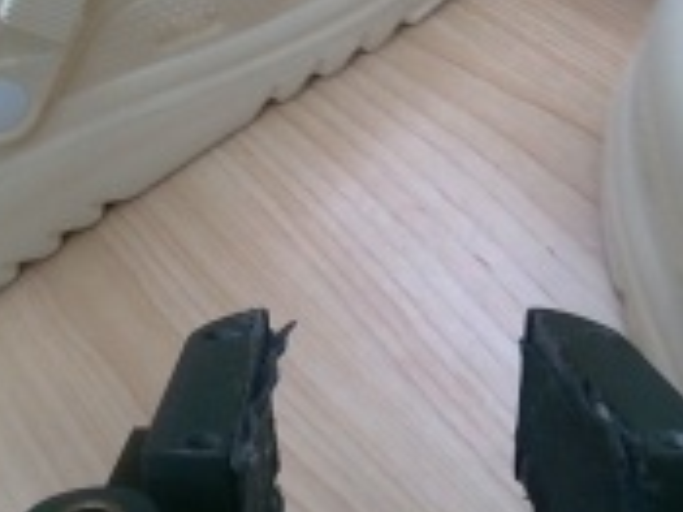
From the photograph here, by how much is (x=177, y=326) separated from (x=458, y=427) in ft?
0.272

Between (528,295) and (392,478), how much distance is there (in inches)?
2.23

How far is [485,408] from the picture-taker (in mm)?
197

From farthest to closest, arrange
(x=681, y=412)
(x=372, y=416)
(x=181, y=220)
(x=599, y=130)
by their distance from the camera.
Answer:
(x=181, y=220) > (x=599, y=130) > (x=372, y=416) > (x=681, y=412)

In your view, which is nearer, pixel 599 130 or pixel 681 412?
pixel 681 412

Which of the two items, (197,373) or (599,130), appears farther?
(599,130)

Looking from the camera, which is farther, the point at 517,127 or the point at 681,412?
the point at 517,127

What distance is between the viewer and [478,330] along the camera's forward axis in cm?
20.8

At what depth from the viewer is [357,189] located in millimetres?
240

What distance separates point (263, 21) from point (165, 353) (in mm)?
96

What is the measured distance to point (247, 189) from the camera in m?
0.250

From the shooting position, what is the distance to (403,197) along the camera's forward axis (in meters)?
0.235

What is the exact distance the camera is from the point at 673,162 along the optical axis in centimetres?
16.3

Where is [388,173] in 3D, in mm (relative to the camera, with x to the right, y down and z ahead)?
(13, -22, 240)

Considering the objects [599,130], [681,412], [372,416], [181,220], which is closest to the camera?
[681,412]

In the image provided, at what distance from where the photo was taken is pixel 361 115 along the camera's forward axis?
25.3cm

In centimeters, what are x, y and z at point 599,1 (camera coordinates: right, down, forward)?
(7.4, -7.3, 25.3)

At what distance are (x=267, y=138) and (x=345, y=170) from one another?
29 mm

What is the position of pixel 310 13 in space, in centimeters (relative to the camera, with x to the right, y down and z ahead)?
(-0.9, -6.8, 24.8)

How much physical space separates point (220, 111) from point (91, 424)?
0.319 feet

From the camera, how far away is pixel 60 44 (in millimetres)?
212

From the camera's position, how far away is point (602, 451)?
77 millimetres

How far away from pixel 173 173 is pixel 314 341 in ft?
0.254
